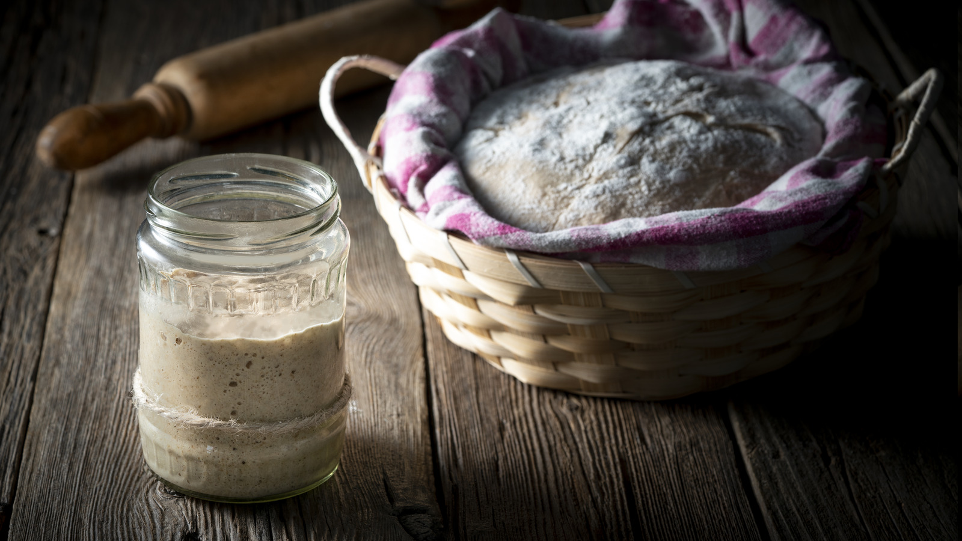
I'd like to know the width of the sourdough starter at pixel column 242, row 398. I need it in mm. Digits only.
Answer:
81
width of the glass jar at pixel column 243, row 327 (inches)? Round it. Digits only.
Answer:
3
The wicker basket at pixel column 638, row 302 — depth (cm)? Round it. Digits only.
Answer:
60
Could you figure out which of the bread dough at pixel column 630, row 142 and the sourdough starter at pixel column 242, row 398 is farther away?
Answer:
bread dough
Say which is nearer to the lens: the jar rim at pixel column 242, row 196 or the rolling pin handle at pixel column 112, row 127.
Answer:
jar rim
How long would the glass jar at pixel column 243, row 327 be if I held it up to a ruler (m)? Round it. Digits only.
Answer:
0.14
